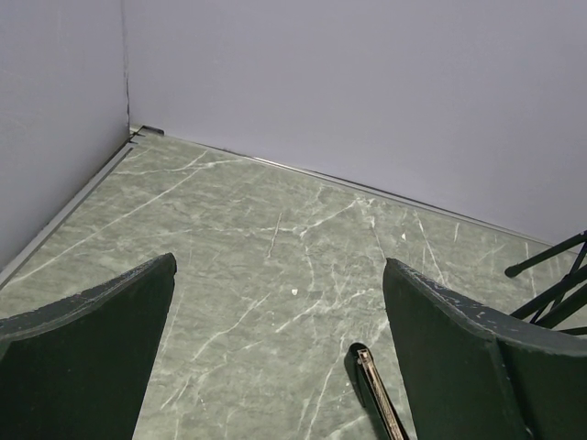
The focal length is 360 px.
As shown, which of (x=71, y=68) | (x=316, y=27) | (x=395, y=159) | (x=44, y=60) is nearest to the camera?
(x=44, y=60)

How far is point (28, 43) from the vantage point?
0.397m

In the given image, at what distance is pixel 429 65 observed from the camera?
57.2 centimetres

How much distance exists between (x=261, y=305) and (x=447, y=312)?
390 millimetres

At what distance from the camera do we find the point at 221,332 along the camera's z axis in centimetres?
42.2

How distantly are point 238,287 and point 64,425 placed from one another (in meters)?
0.396

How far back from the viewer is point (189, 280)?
0.462 metres

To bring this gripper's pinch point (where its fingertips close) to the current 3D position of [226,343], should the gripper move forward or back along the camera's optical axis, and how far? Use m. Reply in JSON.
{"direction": "forward", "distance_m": 0.264}

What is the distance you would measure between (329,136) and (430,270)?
0.300m

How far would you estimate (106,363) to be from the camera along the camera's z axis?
9.6 cm

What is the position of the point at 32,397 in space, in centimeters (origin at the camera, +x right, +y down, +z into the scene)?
(-5.0, 3.4, 6.9)

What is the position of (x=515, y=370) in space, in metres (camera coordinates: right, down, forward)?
(0.038, 0.025, 0.061)

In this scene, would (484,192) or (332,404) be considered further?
(484,192)

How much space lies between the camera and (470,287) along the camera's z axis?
585 mm

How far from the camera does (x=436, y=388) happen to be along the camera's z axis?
0.093 metres

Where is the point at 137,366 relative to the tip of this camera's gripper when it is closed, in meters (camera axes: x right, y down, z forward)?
(-0.044, 0.029, -0.035)

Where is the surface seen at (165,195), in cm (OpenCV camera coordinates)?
(-20.0, -4.2, 56.5)

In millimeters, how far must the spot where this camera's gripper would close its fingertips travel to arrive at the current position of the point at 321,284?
372

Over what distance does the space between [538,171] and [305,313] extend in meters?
0.533

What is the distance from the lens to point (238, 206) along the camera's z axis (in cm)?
58.8

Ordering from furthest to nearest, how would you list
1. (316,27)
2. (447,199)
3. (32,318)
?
(447,199) → (316,27) → (32,318)

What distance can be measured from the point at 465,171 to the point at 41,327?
28.89 inches

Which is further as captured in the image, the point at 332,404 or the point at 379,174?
the point at 379,174

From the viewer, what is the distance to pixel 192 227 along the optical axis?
529 mm

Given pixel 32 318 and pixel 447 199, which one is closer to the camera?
pixel 32 318

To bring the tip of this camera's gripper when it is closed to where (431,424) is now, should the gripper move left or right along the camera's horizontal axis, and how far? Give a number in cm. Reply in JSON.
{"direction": "right", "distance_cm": 4.4}

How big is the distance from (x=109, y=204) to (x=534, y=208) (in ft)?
2.569
